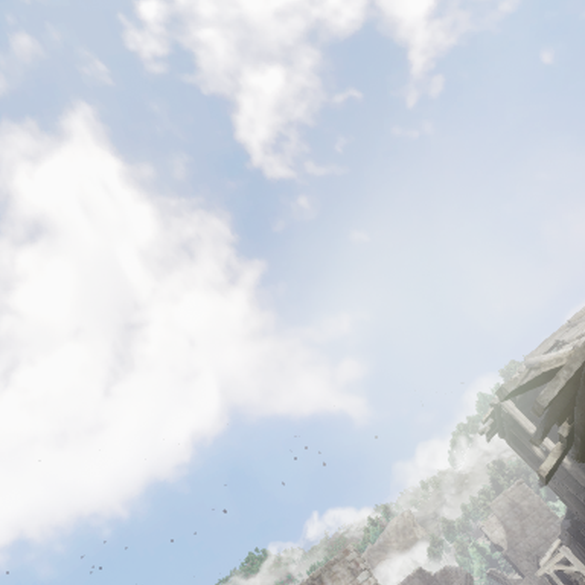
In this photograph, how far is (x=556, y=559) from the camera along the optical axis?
17770mm

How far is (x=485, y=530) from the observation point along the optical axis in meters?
48.6

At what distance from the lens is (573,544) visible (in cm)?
2888

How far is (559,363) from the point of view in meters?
5.41

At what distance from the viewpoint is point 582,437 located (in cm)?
711

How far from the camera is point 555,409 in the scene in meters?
5.79

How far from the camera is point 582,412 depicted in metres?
6.31

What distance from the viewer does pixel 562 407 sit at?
5781 millimetres

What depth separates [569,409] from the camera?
20.7 ft

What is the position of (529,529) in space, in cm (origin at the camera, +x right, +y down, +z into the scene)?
(2209, 2232, 4390)
